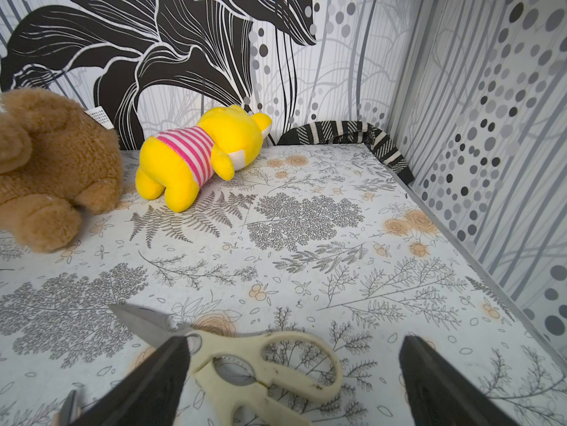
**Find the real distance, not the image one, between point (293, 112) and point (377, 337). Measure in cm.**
about 40.2 cm

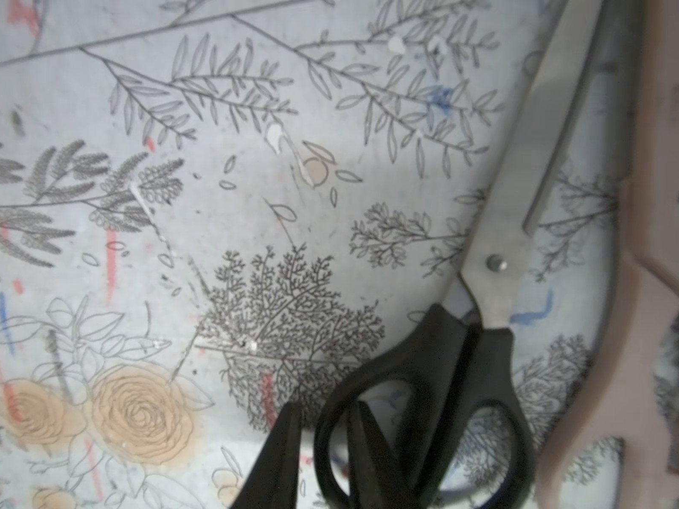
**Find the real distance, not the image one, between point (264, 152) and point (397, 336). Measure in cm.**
about 6.6 cm

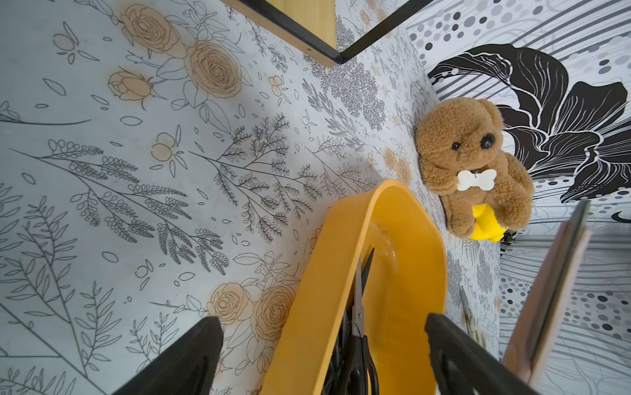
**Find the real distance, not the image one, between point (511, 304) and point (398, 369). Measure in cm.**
about 73.0 cm

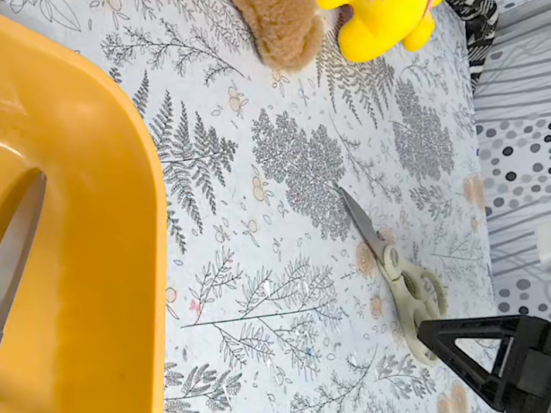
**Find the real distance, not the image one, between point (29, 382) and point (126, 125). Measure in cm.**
about 11.4 cm

